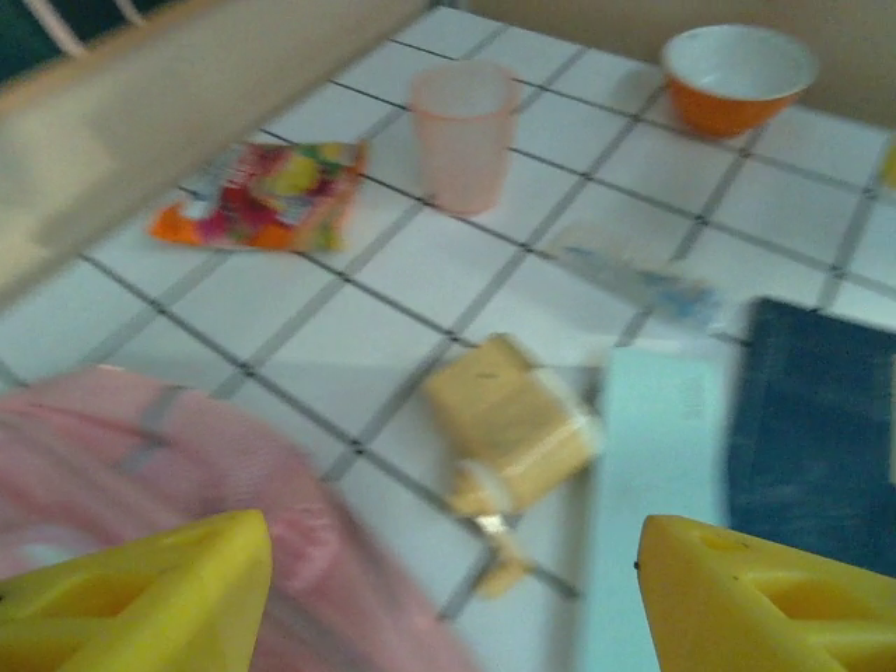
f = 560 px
A vertical partition drawn in the image halfway between the bright snack packet at pixel (268,198) and the pink cup splits the picture in two. Which part holds the pink cup: right or left?
Right
Quick one: tapping the pink cup to move it farther from the bright snack packet at pixel (268,198). left or right side, as seen in the image?
Left
Would a small pan to the left move the orange bowl at pixel (738,77) closer to the edge of the picture?
Yes
